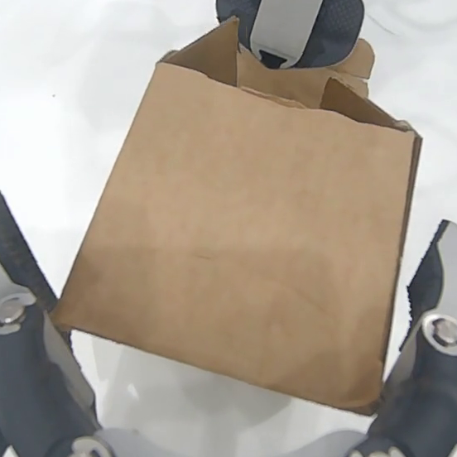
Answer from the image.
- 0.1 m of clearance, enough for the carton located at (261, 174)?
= yes
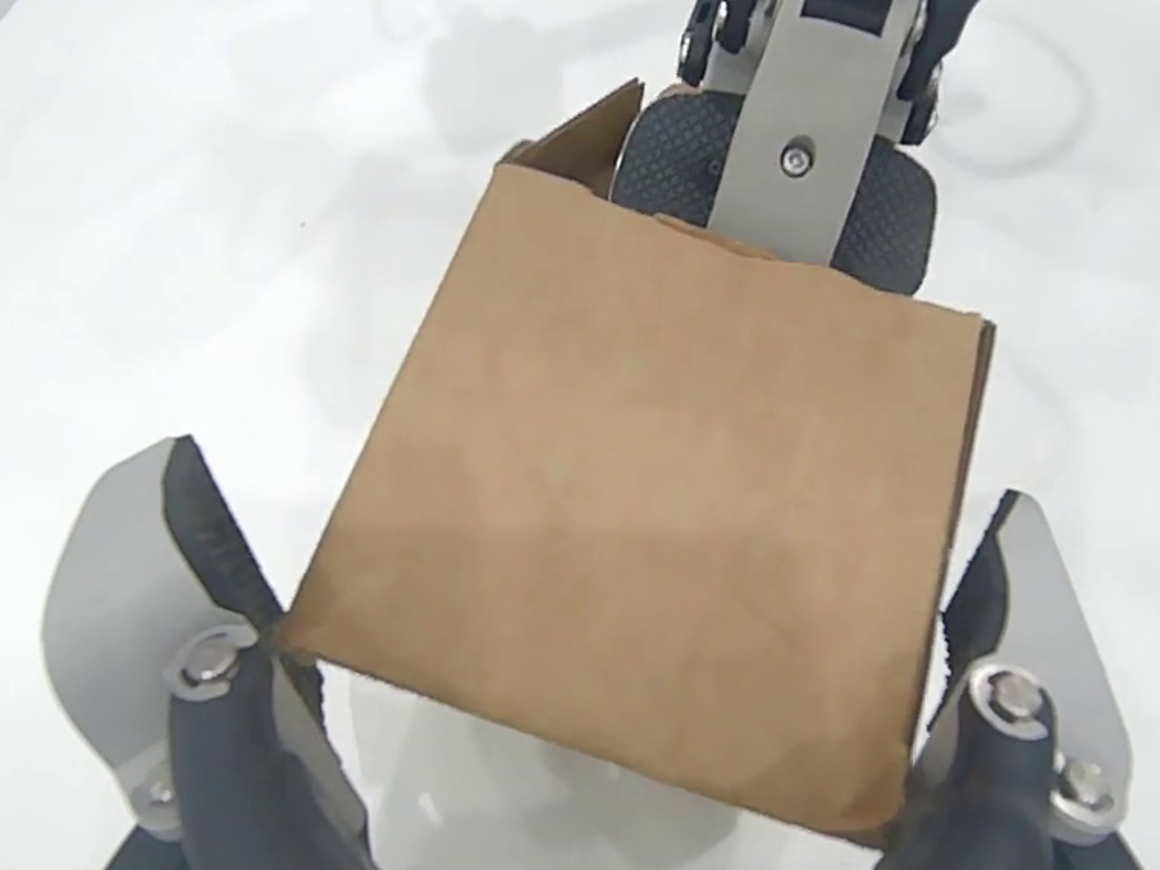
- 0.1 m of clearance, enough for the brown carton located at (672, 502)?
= yes
